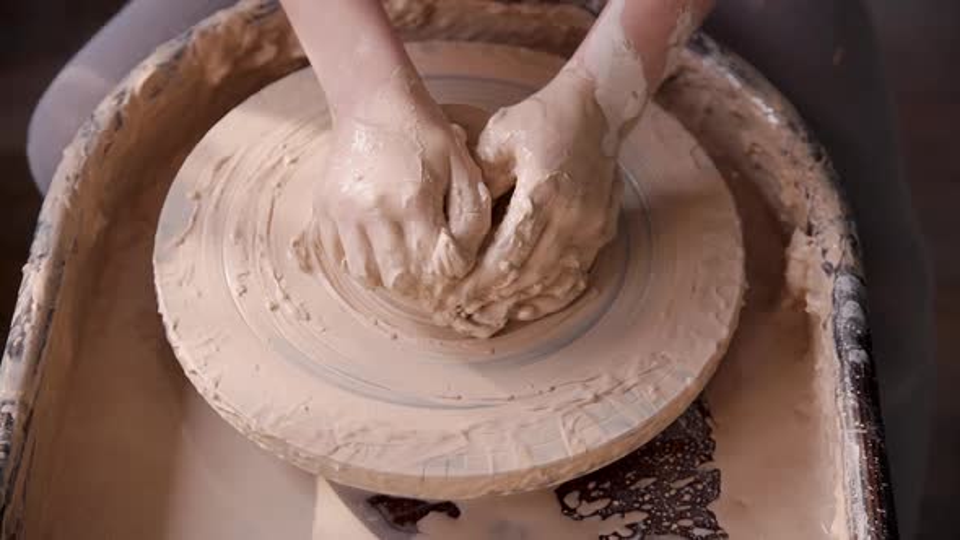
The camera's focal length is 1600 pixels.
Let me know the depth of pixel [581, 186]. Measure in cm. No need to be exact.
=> 86 cm
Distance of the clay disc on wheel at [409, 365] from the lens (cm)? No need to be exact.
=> 88 cm
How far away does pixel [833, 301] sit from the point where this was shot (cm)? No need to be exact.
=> 94 cm
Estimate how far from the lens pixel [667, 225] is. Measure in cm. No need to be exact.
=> 96 cm
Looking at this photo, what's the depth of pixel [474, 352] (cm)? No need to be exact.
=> 89 cm
